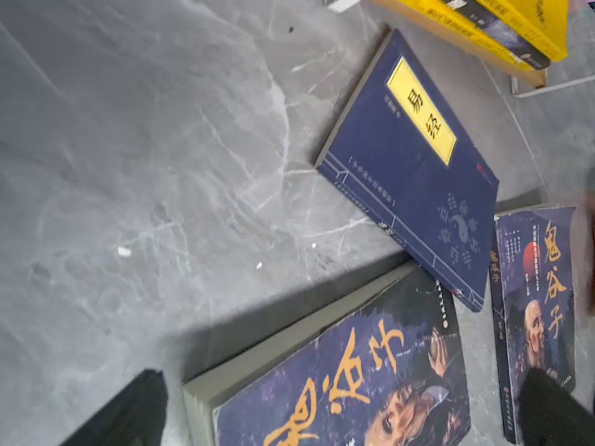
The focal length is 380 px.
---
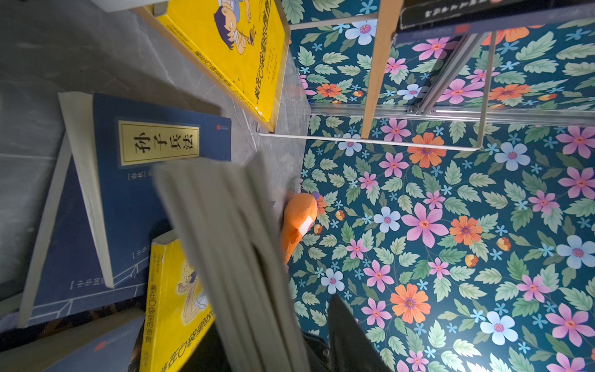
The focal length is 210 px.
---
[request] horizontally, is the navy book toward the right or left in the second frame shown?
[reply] left
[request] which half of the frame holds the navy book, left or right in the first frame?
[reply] right
